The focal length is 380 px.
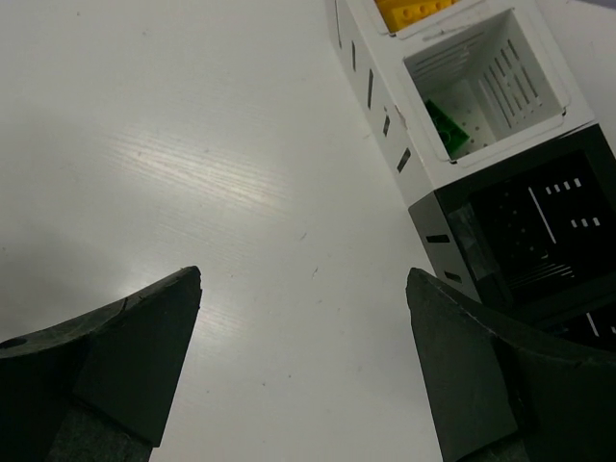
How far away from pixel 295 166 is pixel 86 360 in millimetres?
315

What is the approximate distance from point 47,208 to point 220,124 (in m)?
0.21

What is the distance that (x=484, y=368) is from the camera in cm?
8.1

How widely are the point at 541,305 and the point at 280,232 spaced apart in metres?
0.23

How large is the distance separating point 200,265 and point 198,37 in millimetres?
239

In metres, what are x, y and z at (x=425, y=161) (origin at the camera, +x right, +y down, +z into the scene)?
(0.069, -0.043, 0.238)

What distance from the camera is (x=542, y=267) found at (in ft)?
1.06

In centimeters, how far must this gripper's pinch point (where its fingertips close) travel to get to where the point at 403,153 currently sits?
16.2

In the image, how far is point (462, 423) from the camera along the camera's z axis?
3.65 inches

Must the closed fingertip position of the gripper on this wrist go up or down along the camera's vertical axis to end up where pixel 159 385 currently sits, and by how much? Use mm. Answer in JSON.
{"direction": "down", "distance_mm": 28}

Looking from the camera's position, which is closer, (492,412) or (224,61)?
(492,412)

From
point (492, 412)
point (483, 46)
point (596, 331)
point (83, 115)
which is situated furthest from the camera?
point (83, 115)

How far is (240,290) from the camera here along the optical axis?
0.38m

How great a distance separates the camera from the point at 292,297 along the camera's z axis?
0.37 meters

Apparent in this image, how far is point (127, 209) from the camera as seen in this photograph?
394mm

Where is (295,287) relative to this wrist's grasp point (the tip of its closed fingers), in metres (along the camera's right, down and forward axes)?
(-0.014, 0.039, 0.224)

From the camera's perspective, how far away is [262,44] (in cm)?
38.7

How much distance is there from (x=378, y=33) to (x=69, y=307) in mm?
398

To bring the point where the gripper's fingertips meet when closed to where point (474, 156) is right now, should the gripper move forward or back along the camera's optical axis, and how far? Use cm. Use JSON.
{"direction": "forward", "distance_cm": 8.5}

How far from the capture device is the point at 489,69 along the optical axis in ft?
0.96

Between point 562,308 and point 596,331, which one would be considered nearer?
point 562,308

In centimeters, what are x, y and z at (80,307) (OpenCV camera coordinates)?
(-24.9, 8.3, 39.6)

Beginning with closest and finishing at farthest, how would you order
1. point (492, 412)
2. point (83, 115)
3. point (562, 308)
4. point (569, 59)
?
point (492, 412)
point (562, 308)
point (569, 59)
point (83, 115)

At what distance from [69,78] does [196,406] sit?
37.5 centimetres

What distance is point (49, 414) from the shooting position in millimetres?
67

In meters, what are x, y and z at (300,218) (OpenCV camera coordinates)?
(-0.015, -0.010, 0.375)
